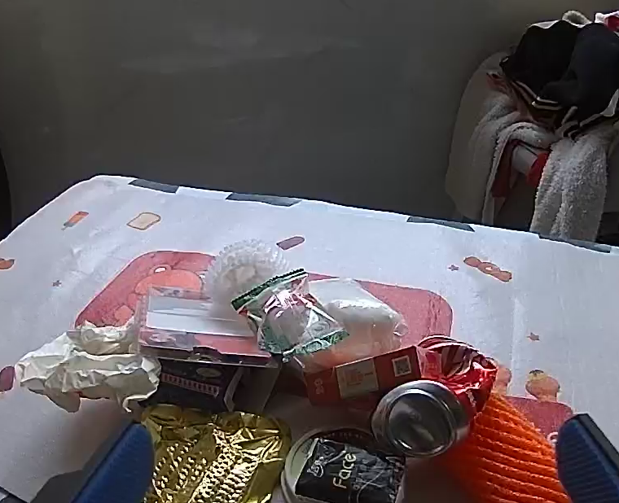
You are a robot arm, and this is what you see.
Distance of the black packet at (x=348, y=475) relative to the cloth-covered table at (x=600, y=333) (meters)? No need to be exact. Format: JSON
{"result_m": 0.32}

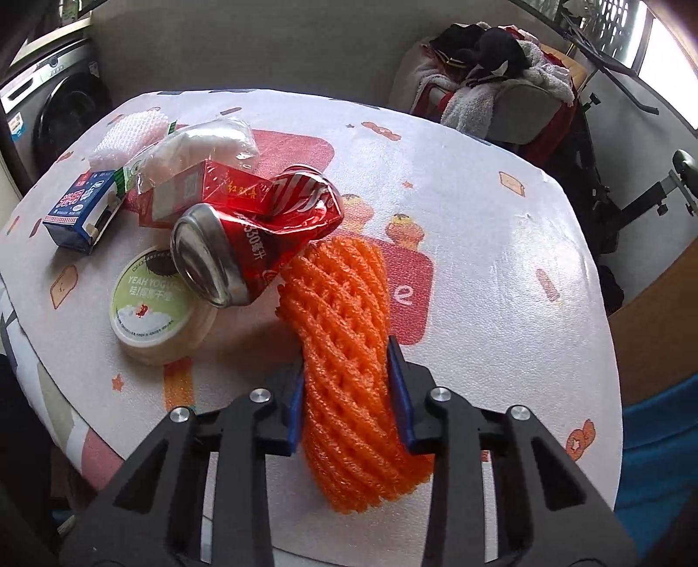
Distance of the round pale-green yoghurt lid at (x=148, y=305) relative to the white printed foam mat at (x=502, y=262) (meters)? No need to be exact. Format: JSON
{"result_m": 0.27}

